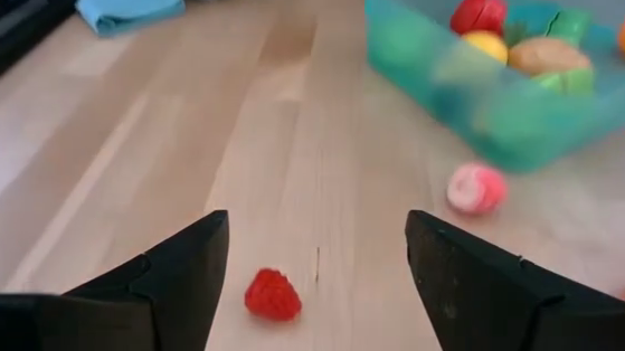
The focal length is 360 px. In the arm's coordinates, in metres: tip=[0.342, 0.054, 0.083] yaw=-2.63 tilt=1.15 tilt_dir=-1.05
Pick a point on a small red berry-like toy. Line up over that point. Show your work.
Small red berry-like toy: at (273, 303)
Where the gripper would land: (305, 338)
Gap right in the image ≈ -0.014 m
Gap up in the image ≈ 0.012 m
Image right, in the arm's axes = (cos(yaw), sin(yaw)) = (cos(-2.63), sin(-2.63)) = (-0.872, -0.490)
Image up, in the arm's axes = (-sin(yaw), cos(yaw)) = (0.490, -0.872)
Move = gap right × image right + gap up × image up = -0.014 × (-0.872, -0.490) + 0.012 × (0.490, -0.872) = (0.018, -0.004) m
Target = tip + move = (0.342, 0.054) + (0.018, -0.004) = (0.360, 0.050) m
Distance to move = √(0.018² + (-0.004)²) = 0.018 m
Lined up already (within 0.02 m)? 0.018 < 0.02, so yes
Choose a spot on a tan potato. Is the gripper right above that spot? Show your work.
Tan potato: at (545, 55)
Where the gripper would land: (305, 338)
Gap right in the image ≈ 0.187 m
Gap up in the image ≈ 0.182 m
Image right, in the arm's axes = (cos(yaw), sin(yaw)) = (cos(-2.63), sin(-2.63)) = (-0.872, -0.490)
Image up, in the arm's axes = (-sin(yaw), cos(yaw)) = (0.490, -0.872)
Move = gap right × image right + gap up × image up = 0.187 × (-0.872, -0.490) + 0.182 × (0.490, -0.872) = (-0.074, -0.250) m
Target = tip + move = (0.342, 0.054) + (-0.074, -0.250) = (0.268, -0.196) m
Distance to move = √((-0.074)² + (-0.250)²) = 0.261 m
Lined up (within 0.02 m)? 0.261 ≥ 0.02, so no
